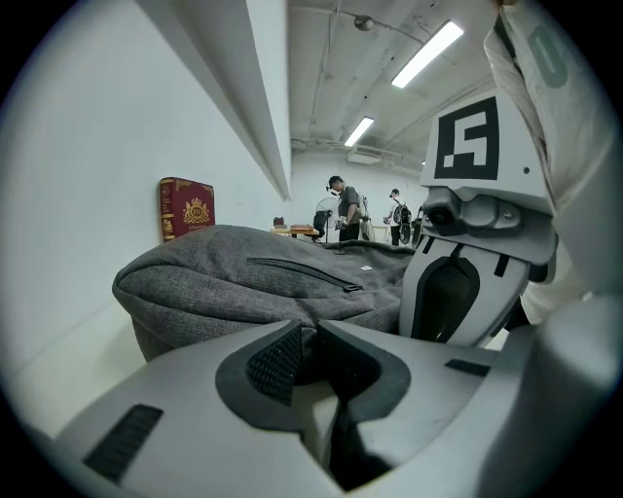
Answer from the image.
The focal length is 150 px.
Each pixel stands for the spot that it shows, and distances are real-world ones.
1. What is the distance between point 420,147 and point 316,277, measured point to point?
532.9 cm
2. Distance from camera to point 384,200 minus distance to point 255,347: what is it?
432.2 cm
3. Which of the two, point 270,314 or point 239,221, is further from the camera?
point 239,221
4. Give me the range from the camera to point 330,200.
395.3 cm
5. Quick one: point 316,277 or point 420,147, which is farther out from the camera?
point 420,147
